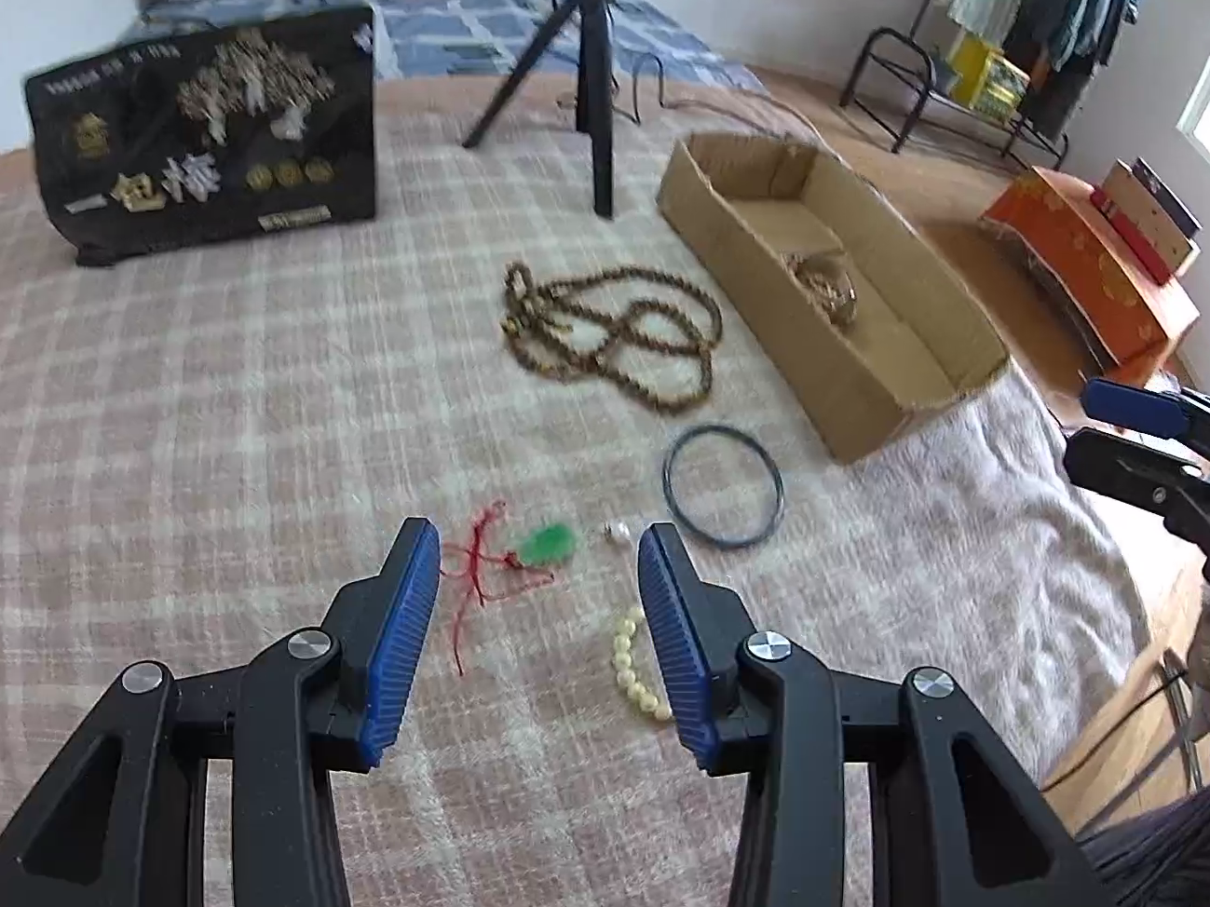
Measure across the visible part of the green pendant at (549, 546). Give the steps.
Physical size ≈ 3.1 cm
Edge pixels: (514, 567), (574, 532)
Apparent size = √((574 − 514)² + (567 − 532)²) = 69 px
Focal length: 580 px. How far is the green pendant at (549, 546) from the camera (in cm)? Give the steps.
Depth = focal length × physical size ÷ apparent size = 580 × 3.1 ÷ 69 = 26.1 cm
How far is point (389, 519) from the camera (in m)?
0.247
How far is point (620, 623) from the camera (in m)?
0.232
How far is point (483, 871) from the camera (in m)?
0.163
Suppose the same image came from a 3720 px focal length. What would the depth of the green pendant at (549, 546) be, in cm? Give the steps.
Depth = focal length × physical size ÷ apparent size = 3720 × 3.1 ÷ 69 = 167.1 cm
